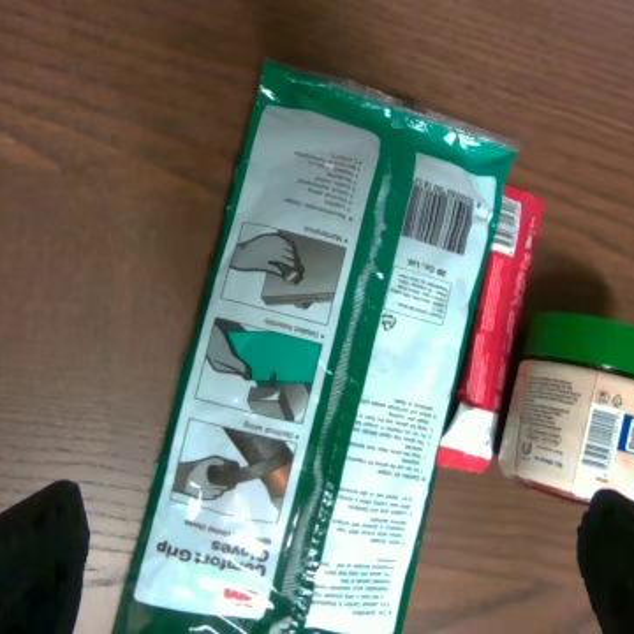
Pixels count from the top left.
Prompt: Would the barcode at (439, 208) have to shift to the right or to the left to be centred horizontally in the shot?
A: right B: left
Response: B

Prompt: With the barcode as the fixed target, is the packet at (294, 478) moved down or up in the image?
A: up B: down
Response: A

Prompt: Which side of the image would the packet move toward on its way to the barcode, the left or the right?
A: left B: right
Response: B

